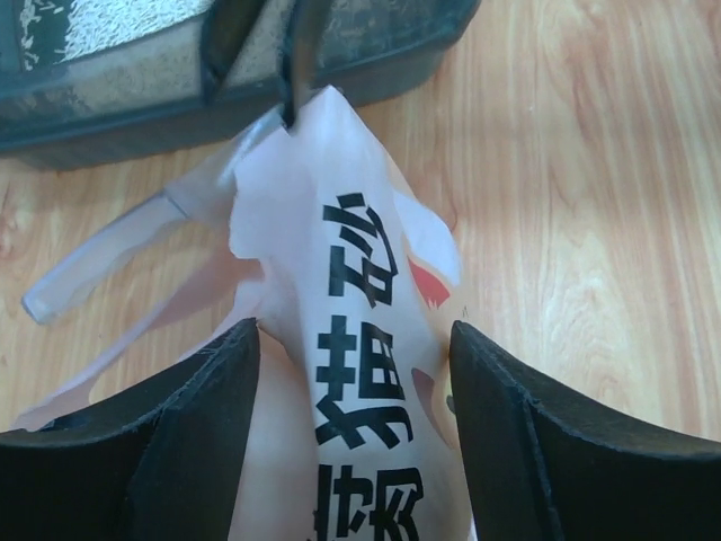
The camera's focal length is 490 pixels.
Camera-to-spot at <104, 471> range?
5.6 cm

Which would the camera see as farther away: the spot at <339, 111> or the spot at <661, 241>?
The spot at <661, 241>

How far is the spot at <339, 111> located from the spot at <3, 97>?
23.8 cm

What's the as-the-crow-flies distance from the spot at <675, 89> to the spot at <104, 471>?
37.8 cm

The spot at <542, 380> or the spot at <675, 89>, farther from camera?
The spot at <675, 89>

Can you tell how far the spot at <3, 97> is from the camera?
26.0 cm

